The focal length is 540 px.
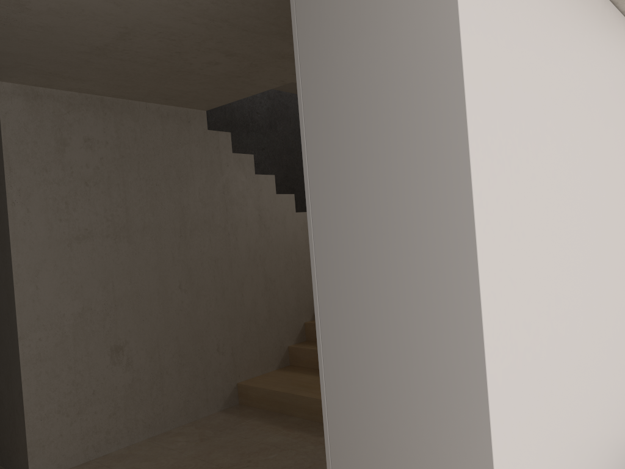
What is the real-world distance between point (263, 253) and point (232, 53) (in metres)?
2.16

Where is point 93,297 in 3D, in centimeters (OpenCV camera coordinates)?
(-150, 43, 372)

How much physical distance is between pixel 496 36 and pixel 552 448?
4.37ft

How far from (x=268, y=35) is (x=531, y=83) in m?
1.58

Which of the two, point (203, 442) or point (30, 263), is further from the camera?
point (203, 442)

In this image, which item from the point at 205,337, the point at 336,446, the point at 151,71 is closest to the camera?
the point at 336,446

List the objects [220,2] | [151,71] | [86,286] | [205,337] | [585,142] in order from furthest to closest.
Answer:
[205,337] → [86,286] → [151,71] → [220,2] → [585,142]

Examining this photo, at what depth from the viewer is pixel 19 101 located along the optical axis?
343 cm

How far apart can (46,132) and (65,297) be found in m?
1.09

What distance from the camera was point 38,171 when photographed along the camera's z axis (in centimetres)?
350

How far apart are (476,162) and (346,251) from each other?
497 mm

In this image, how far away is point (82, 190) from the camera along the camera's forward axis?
12.2 feet

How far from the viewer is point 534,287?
1749 mm

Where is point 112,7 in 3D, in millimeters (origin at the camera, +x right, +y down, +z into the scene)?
(-902, -1024, 2444)

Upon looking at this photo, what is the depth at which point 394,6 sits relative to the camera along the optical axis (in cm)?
157

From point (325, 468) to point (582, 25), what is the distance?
271 centimetres

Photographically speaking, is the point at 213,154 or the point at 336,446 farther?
the point at 213,154

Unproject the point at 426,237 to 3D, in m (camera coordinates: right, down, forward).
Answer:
(0.33, 0.01, 1.55)

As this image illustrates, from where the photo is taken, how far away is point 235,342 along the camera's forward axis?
4.64 meters

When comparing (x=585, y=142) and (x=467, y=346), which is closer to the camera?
(x=467, y=346)

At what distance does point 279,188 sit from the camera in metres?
6.29

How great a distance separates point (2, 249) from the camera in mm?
3442

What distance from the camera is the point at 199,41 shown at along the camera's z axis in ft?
9.67
